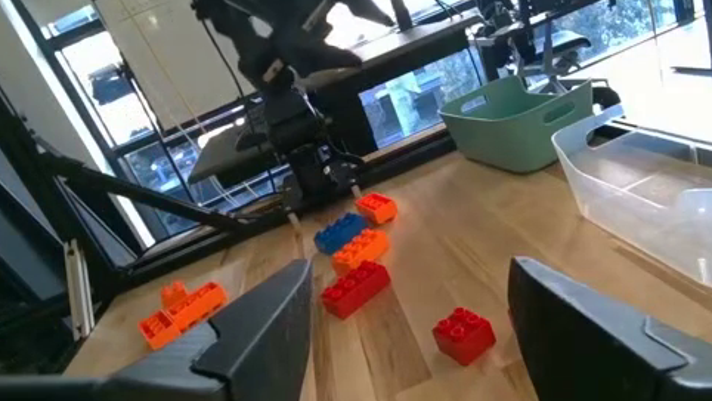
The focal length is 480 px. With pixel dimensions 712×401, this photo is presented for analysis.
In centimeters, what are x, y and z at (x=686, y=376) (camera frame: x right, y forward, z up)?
(4.0, 5.6, -2.1)

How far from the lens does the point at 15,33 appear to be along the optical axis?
2.891 meters

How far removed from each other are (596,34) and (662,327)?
3.812 metres

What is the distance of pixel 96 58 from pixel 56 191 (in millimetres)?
2862

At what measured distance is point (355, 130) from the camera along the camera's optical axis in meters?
1.124

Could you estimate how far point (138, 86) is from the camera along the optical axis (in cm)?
310.9

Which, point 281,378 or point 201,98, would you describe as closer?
point 281,378

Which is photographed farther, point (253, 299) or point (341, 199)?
point (341, 199)

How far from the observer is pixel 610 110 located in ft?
1.520

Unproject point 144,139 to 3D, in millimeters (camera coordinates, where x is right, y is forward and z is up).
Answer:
(-1443, 3300, 414)

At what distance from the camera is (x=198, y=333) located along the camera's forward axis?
7.2 centimetres

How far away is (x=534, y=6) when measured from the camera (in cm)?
226.5

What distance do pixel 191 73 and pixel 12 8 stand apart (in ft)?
3.571

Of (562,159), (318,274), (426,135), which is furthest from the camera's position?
(426,135)

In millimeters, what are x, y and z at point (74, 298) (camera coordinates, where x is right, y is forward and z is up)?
(-397, 685, -137)

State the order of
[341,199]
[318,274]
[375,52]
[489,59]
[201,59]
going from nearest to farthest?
[318,274]
[341,199]
[375,52]
[489,59]
[201,59]

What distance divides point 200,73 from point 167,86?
0.234 m

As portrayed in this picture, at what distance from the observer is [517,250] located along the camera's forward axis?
43.7 cm

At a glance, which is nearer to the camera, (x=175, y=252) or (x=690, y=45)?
(x=175, y=252)

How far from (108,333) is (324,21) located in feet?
1.610

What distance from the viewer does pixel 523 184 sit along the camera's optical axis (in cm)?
55.3

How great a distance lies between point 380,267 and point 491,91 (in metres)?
0.385

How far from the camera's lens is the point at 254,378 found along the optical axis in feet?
0.228
